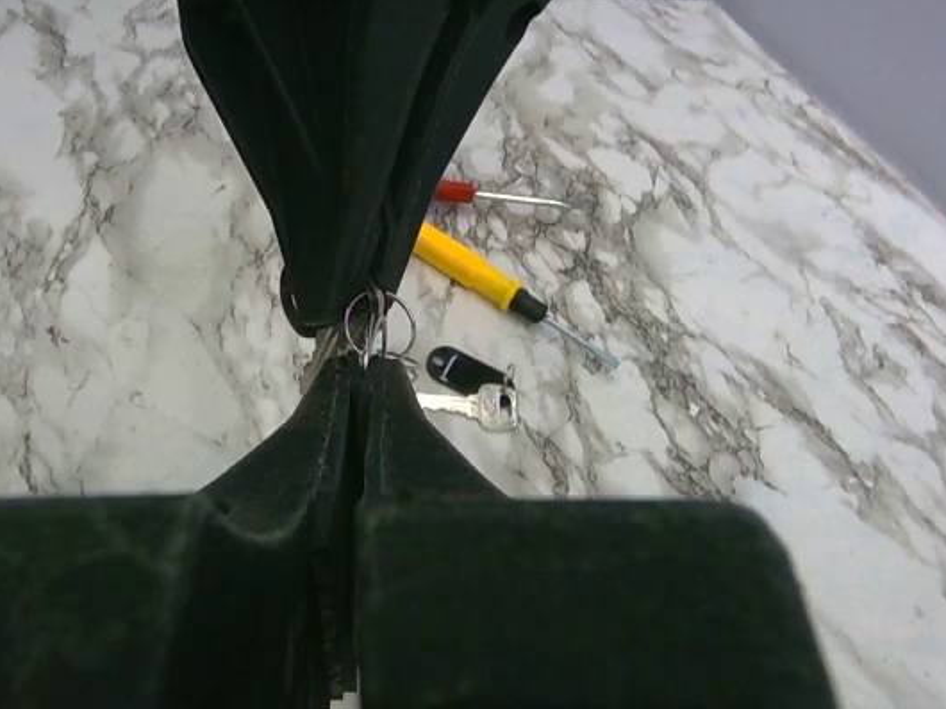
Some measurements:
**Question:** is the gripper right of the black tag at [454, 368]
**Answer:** no

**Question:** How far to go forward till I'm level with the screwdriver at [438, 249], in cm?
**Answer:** 19.9cm

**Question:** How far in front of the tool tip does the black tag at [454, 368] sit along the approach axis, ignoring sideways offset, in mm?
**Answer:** 123mm

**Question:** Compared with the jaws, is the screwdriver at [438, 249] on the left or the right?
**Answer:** right

